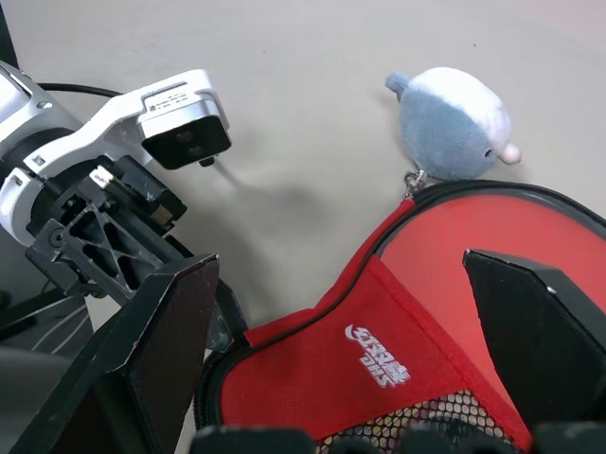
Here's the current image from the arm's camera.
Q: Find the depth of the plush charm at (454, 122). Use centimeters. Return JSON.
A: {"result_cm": 21.3}
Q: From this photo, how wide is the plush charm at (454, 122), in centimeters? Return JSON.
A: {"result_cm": 6.3}
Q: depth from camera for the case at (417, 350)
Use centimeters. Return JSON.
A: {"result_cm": 18.4}
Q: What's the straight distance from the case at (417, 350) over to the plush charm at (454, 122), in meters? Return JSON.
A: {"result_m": 0.129}
